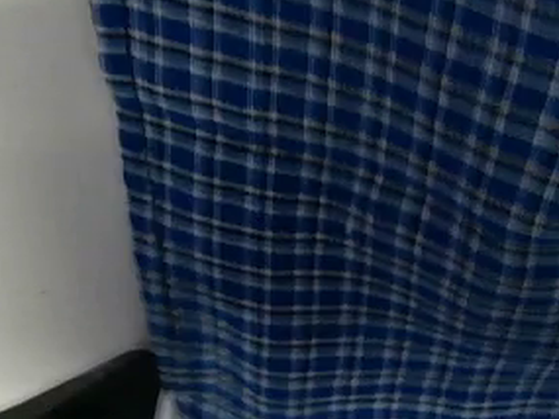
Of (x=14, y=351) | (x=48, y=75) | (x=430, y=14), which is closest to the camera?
(x=430, y=14)

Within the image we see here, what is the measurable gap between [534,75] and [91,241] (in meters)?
0.08

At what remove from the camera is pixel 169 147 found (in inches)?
4.94

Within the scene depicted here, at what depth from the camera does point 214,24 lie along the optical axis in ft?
0.38

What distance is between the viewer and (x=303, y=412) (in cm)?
14.4

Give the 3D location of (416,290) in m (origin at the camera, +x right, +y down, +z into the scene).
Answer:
(0.024, 0.014, 0.130)

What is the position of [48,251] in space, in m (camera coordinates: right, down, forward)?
(-0.041, 0.008, 0.147)

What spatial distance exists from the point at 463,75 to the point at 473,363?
0.174ft

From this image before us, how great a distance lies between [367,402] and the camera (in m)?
0.14

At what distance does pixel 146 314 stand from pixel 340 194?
4.4 cm

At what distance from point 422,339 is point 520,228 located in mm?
30

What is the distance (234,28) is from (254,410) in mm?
71

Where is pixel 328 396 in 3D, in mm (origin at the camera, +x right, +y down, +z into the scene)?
(9, 35, 142)

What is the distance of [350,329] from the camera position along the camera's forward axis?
136 mm

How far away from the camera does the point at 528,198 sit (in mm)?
113

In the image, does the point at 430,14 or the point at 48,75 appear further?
the point at 48,75

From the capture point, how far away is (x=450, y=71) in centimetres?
11.0

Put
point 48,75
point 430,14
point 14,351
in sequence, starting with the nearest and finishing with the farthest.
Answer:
point 430,14, point 48,75, point 14,351

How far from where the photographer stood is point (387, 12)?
11.1 centimetres

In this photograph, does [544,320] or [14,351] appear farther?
[14,351]

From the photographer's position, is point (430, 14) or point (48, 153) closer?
point (430, 14)

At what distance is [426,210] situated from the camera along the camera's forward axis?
12.2 cm

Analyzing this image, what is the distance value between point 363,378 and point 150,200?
5.0 cm
